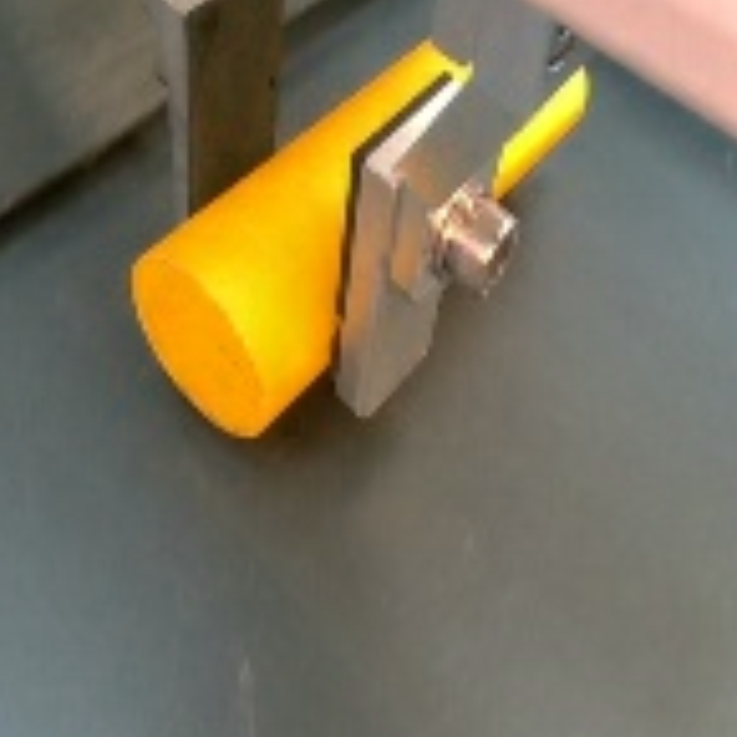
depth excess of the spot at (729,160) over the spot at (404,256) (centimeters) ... 10.2
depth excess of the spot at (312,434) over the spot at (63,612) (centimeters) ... 2.8
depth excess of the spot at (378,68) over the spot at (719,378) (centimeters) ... 4.0
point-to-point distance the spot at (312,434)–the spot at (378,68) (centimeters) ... 9.6
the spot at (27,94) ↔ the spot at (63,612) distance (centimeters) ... 8.5
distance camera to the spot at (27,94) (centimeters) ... 16.1
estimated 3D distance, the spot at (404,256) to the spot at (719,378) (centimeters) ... 9.1
